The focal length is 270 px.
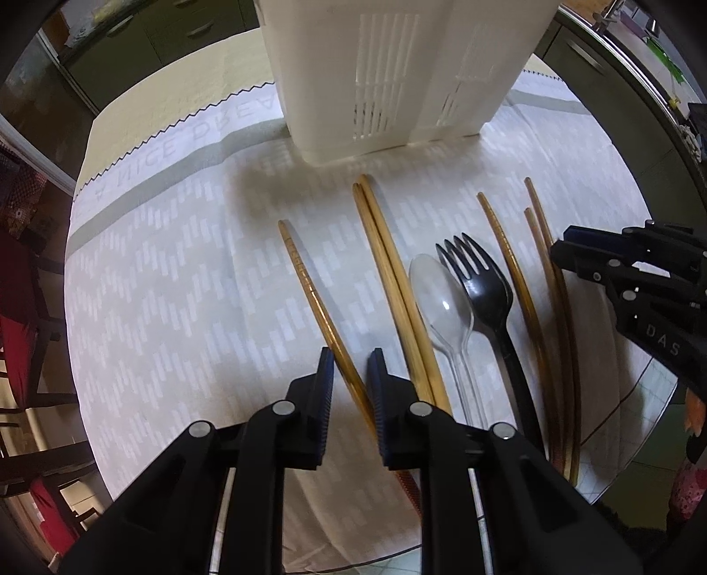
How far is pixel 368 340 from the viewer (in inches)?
5.09

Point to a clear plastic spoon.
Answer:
(435, 300)

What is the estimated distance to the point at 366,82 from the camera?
0.09m

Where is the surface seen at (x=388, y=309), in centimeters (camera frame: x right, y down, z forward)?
(1.8, 0.9, 13.2)

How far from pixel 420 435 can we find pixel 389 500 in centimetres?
8.0

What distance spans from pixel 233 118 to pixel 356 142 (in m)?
0.10

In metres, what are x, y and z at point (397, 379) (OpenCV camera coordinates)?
(0.018, 0.033, 0.099)

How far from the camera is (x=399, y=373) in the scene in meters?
0.13

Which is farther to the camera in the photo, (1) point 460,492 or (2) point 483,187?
(2) point 483,187

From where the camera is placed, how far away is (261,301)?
0.433 ft

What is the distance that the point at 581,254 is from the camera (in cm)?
11.0

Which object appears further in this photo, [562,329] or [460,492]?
[562,329]

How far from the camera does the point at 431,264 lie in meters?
0.14

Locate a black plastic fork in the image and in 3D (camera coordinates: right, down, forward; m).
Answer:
(484,283), at (0.068, -0.004, 0.127)

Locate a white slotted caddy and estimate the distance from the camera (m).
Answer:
(389, 79), 0.092 m

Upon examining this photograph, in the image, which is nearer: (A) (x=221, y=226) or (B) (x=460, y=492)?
(B) (x=460, y=492)

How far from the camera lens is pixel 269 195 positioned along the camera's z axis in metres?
0.14

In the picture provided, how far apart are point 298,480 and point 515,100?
0.33m

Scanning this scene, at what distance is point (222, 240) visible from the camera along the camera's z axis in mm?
138

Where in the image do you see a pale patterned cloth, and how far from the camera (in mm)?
[176, 309], 130 mm

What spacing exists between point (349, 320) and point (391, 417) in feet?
0.20
